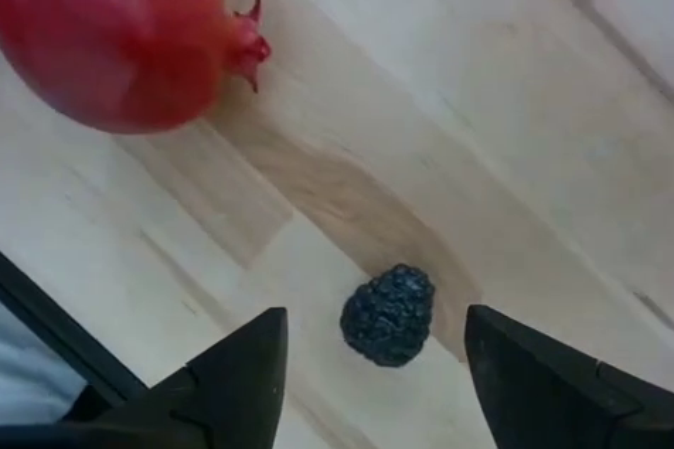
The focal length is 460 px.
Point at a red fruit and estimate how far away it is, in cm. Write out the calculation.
Location: (126, 61)
Endpoints: (13, 66), (256, 66)
Apparent size = 256 − 13 = 243 px
Actual size ≈ 5.2 cm
Distance = focal length × actual size ÷ apparent size = 460 × 5.2 ÷ 243 = 9.8 cm
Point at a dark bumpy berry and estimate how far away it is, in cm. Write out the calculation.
Location: (388, 312)
Endpoints: (363, 355), (421, 271)
Apparent size = √((421 − 363)² + (355 − 271)²) = 102 px
Actual size ≈ 2.8 cm
Distance = focal length × actual size ÷ apparent size = 460 × 2.8 ÷ 102 = 12.6 cm
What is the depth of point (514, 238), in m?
0.12
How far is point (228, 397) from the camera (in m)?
0.07
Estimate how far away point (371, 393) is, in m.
0.15
